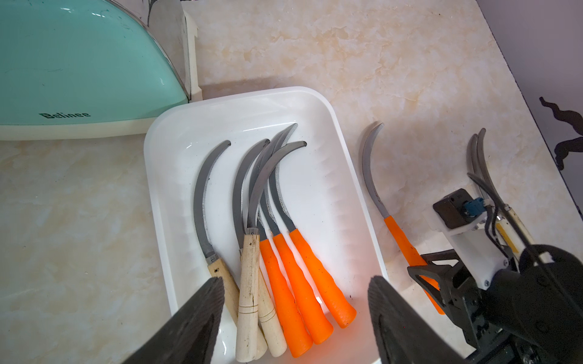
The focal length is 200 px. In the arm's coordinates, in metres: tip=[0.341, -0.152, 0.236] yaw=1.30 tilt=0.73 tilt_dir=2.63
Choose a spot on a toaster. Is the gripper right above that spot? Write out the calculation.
Toaster: pixel (79, 63)
Where the gripper would land: (264, 247)
Gap right in the image ≈ -0.172 m
Gap up in the image ≈ 0.156 m
Image right, in the arm's axes = (cos(yaw), sin(yaw)) = (cos(1.30), sin(1.30)) = (0.267, 0.964)
Image up, in the arm's axes = (-sin(yaw), cos(yaw)) = (-0.964, 0.267)
Move = gap right · image right + gap up · image up = -0.172 · (0.267, 0.964) + 0.156 · (-0.964, 0.267) = (-0.196, -0.124) m
Target = tip + move = (0.341, -0.152) + (-0.196, -0.124) = (0.145, -0.276) m
Distance to move = √((-0.196)² + (-0.124)²) = 0.232 m
Lined up (within 0.02 m)? 0.232 ≥ 0.02, so no
